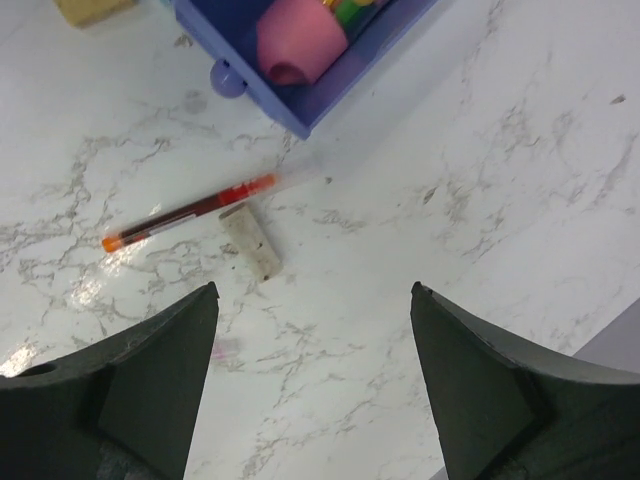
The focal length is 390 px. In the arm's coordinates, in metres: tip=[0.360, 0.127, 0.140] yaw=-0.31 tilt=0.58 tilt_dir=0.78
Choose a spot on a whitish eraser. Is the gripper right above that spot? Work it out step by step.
Whitish eraser: at (238, 220)
Where the gripper would land: (259, 209)
Gap right in the image ≈ -0.016 m
Gap up in the image ≈ -0.003 m
Image right, in the arm's axes = (cos(yaw), sin(yaw)) = (cos(-0.31), sin(-0.31)) = (0.952, -0.305)
Image up, in the arm's axes = (-sin(yaw), cos(yaw)) = (0.305, 0.952)
Move = gap right · image right + gap up · image up = -0.016 · (0.952, -0.305) + (-0.003) · (0.305, 0.952) = (-0.016, 0.002) m
New position = tip + move = (0.360, 0.127) + (-0.016, 0.002) = (0.344, 0.129) m
Length of the move = √((-0.016)² + 0.002²) = 0.016 m
Lined up (within 0.02 m)? 0.016 < 0.02, so yes
